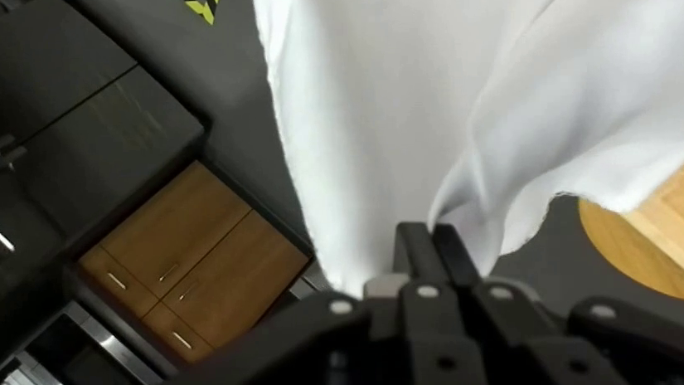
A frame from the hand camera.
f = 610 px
Operator: Depth-wise, which is further back, the point at (162, 338) or the point at (417, 358)? Answer in JSON.
Robot: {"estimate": "point at (162, 338)"}
Operator: How far off is the point at (683, 263) from whoever took this picture? I need it in m. Answer in JSON.
Robot: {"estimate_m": 0.61}
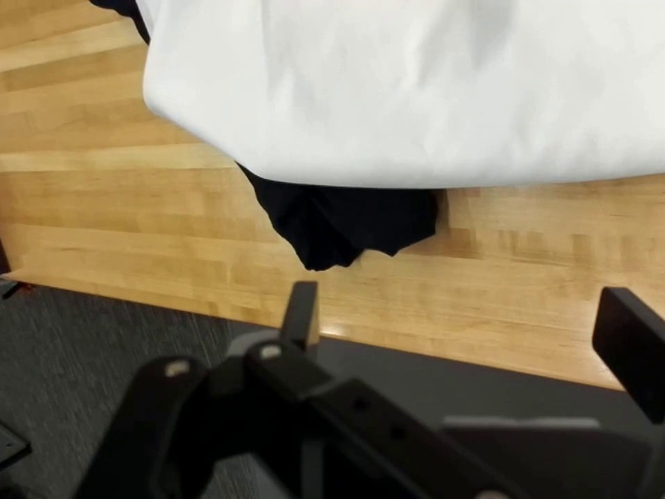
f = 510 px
Operator: Depth-wise, which is further back, the point at (50, 296) or the point at (605, 67)? Answer in JSON.
Robot: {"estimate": "point at (50, 296)"}
Operator: How far off is the point at (82, 168) from whoever took this picture? I need it in m. Answer in JSON.
Robot: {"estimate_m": 0.65}
